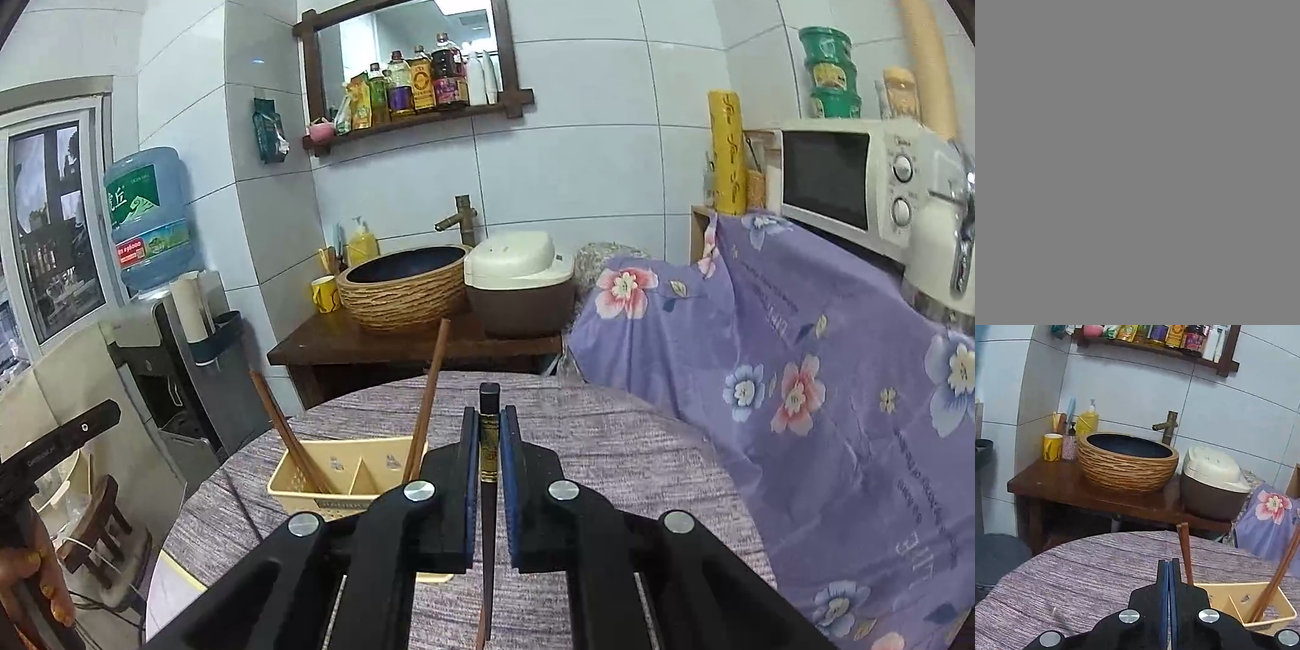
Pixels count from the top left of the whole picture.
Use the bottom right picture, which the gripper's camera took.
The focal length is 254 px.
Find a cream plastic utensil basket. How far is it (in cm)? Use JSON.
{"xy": [1266, 607], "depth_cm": 33.2}
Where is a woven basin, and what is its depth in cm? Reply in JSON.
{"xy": [1126, 462], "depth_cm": 78.7}
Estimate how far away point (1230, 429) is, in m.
1.206
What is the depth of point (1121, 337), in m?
0.906
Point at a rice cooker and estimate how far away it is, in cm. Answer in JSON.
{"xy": [1213, 489], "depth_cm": 77.9}
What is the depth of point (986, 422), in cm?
70.8
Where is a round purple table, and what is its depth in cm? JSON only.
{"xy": [1069, 592], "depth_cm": 41.9}
